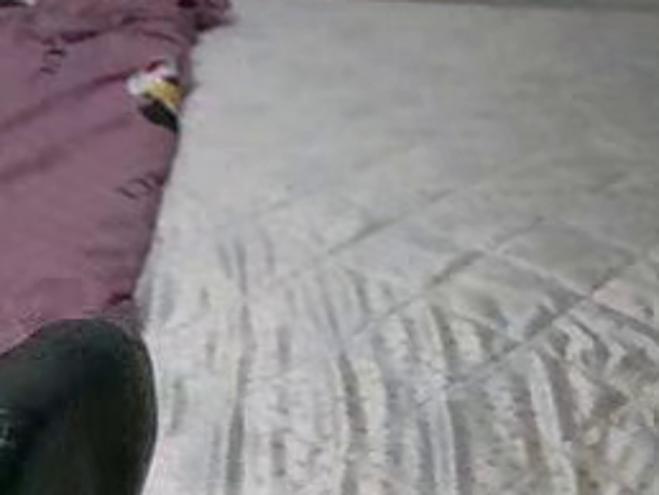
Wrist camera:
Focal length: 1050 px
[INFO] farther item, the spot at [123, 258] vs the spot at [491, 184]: the spot at [491, 184]
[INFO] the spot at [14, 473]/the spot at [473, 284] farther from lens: the spot at [473, 284]
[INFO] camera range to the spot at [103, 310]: 75.4 cm
